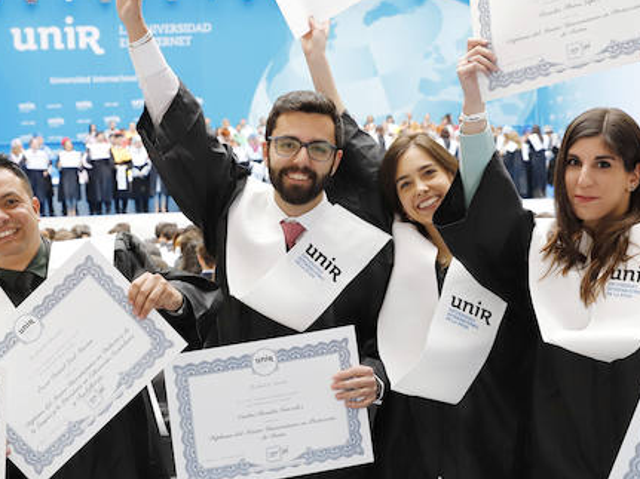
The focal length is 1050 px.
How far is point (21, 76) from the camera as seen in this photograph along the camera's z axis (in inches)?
705

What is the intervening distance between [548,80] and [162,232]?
680 centimetres

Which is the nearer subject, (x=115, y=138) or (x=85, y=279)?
(x=85, y=279)

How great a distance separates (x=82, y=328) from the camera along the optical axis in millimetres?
2436

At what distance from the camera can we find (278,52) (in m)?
18.6

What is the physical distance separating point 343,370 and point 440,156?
615mm

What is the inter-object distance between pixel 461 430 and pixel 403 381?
18 centimetres

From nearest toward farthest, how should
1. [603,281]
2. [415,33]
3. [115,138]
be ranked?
[603,281] < [115,138] < [415,33]

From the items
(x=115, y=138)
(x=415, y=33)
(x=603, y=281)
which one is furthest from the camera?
(x=415, y=33)

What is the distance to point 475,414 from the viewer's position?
8.30 ft

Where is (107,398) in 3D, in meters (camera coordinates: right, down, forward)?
(-0.50, 0.37, 2.44)

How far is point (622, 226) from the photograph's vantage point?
2.44 meters

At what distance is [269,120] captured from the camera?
265cm

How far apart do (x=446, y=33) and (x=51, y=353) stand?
17.0m

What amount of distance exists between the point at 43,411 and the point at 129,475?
281mm

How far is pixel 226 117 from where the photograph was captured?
18.6 meters

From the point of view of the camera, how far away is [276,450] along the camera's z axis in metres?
2.50

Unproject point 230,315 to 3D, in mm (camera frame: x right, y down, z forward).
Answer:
(-227, 192, 2651)

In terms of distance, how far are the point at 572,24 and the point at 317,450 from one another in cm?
117

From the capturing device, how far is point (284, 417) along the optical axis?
2.50 meters

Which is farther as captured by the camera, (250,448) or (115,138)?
(115,138)

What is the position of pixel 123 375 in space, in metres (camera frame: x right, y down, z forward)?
(-0.46, 0.32, 2.45)

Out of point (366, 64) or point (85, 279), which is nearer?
point (85, 279)
